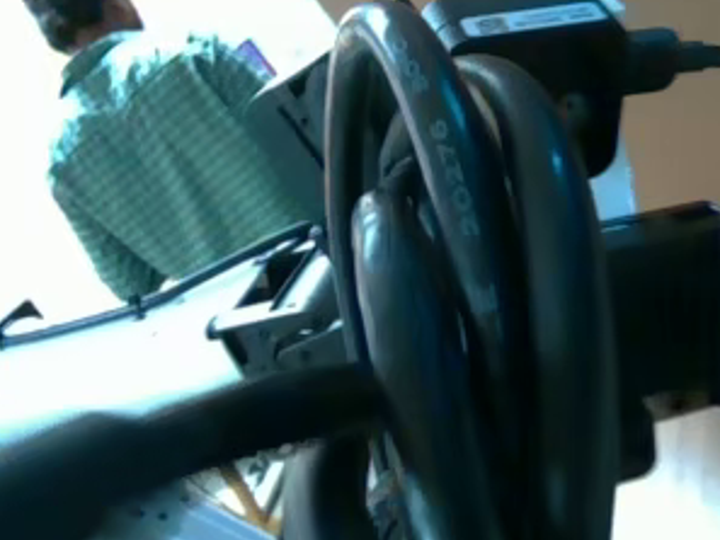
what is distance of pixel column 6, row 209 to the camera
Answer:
Looks like 10.7 ft.
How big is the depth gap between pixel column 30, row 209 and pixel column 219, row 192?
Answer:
By about 6.1 ft.
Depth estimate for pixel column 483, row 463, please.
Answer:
Maybe 0.3 ft.
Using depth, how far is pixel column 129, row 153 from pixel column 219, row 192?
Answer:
Roughly 0.5 ft.
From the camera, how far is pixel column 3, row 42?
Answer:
9.5 ft, roughly.
